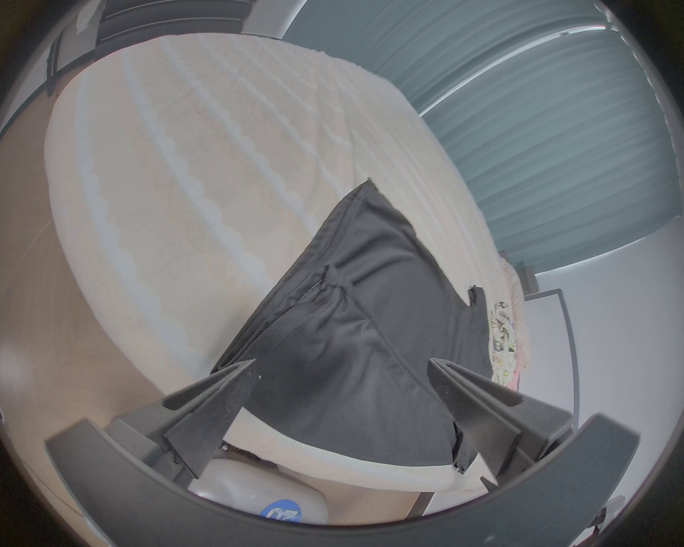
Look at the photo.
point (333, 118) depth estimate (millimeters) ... 270
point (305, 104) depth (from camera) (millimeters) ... 238
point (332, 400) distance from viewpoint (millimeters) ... 141
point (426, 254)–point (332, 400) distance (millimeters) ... 262
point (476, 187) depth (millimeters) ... 1228
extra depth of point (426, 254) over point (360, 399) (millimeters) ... 141
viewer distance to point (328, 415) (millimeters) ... 135
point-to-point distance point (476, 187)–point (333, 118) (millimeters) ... 1535
